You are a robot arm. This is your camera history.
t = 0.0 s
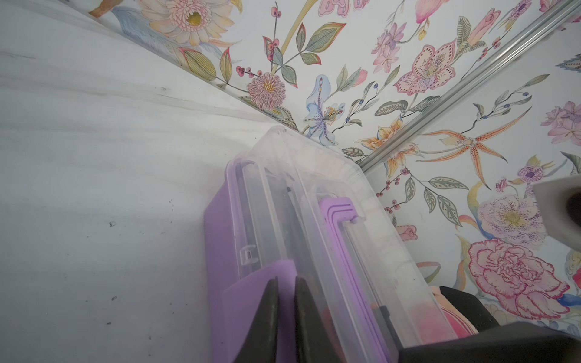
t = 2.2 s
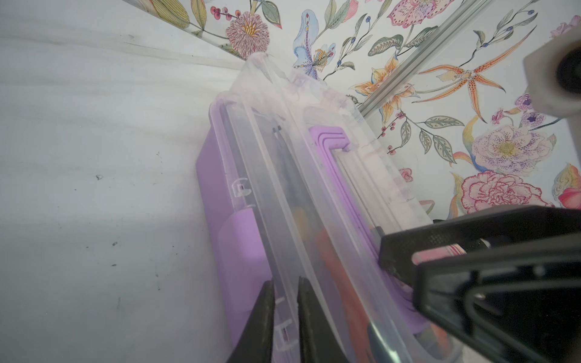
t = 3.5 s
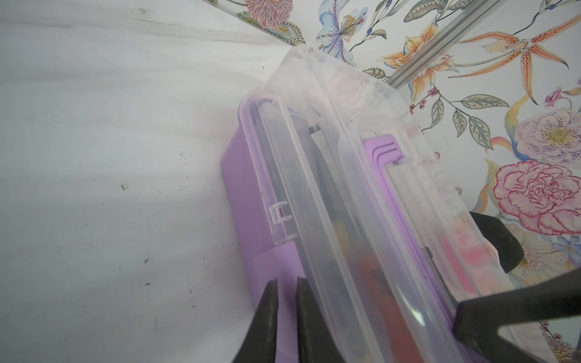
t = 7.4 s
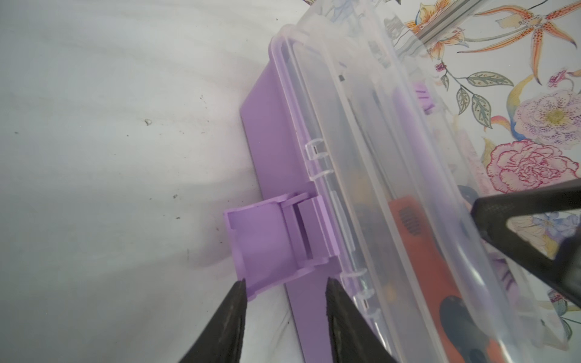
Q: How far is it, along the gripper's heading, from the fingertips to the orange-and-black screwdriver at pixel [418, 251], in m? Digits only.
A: 0.014
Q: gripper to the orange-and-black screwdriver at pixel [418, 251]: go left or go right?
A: right
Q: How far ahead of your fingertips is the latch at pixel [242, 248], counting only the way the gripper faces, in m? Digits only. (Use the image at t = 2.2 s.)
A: 0.028
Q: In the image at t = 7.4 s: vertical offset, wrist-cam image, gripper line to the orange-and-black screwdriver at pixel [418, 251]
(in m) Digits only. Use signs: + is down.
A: -0.009
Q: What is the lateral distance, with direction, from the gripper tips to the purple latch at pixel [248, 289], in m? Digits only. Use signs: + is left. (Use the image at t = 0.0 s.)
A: 0.021
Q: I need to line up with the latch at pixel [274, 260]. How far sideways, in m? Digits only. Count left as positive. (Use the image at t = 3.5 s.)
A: 0.007
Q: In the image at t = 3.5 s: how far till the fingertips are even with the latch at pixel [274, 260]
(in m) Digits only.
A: 0.022
